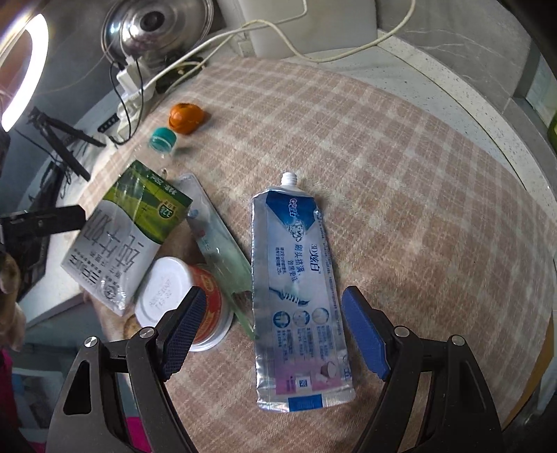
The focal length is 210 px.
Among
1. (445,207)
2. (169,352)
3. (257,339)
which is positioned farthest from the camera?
(445,207)

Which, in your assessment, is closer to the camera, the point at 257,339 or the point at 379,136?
the point at 257,339

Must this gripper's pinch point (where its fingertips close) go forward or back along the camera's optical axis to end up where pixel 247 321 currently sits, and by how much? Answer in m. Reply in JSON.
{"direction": "forward", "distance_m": 0.020}

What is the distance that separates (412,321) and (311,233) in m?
0.10

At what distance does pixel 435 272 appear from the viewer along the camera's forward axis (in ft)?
0.43

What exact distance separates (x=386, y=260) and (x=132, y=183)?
0.663 ft

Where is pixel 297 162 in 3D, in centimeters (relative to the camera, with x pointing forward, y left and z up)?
(19.7, -2.2, 6.6)

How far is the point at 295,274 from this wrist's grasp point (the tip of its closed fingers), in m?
0.02

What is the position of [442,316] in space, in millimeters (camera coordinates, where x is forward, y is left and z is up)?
(115, -127, -64)

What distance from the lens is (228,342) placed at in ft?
0.47

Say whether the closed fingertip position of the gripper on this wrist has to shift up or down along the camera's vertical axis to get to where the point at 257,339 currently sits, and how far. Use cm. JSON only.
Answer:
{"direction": "down", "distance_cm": 3.1}

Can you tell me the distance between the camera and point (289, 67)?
0.859ft

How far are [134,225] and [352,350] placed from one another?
175mm

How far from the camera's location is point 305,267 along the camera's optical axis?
149 mm

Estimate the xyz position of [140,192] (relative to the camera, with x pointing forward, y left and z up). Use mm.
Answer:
(137, 100, 30)

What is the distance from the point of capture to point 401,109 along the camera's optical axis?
19.7 centimetres

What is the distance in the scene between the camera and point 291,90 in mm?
240

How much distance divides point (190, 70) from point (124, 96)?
14.2cm

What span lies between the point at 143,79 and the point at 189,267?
0.38 meters

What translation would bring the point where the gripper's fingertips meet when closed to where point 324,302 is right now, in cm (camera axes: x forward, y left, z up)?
(0.7, -3.2, -1.1)

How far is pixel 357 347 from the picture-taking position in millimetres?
123

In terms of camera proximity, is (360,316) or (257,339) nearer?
(360,316)

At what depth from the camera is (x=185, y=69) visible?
33.8 centimetres

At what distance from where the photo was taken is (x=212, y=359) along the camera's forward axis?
138 millimetres

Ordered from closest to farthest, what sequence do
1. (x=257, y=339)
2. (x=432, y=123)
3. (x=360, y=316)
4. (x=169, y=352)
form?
(x=169, y=352) < (x=360, y=316) < (x=257, y=339) < (x=432, y=123)

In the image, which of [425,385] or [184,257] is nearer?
[425,385]

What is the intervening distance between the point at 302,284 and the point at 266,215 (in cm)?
5.6
